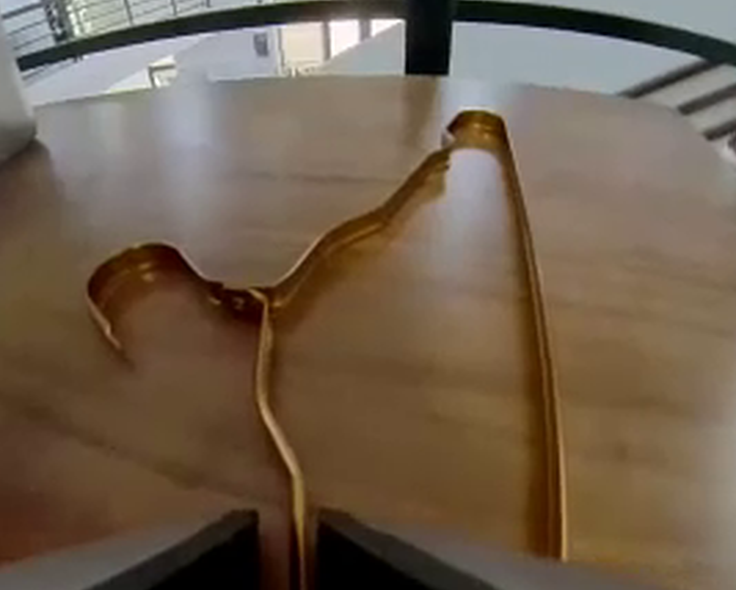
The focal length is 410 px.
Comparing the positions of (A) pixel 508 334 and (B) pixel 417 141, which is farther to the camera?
(B) pixel 417 141

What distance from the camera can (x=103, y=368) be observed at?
129 millimetres

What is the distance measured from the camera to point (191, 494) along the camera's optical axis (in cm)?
10.9

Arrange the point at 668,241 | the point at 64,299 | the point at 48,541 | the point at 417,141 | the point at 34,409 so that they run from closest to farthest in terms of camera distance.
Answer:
1. the point at 48,541
2. the point at 34,409
3. the point at 64,299
4. the point at 668,241
5. the point at 417,141

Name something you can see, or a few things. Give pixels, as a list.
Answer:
- gold wire hanger (266, 351)

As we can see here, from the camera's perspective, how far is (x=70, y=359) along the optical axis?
0.437ft

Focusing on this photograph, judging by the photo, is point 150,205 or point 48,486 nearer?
point 48,486

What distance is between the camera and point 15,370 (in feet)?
0.433

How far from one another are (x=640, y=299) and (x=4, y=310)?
295 millimetres

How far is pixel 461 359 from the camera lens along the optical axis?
142mm

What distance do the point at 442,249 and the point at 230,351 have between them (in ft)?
0.311

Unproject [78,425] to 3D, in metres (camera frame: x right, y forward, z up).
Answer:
(-0.098, 0.116, -0.046)

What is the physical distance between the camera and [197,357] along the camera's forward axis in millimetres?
135

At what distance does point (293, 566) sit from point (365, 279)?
102mm

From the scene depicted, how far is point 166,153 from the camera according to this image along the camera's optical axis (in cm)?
25.4

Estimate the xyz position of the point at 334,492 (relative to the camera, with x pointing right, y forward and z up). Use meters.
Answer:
(-0.008, 0.114, -0.057)

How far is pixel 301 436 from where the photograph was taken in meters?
0.123

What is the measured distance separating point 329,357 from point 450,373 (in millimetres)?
41
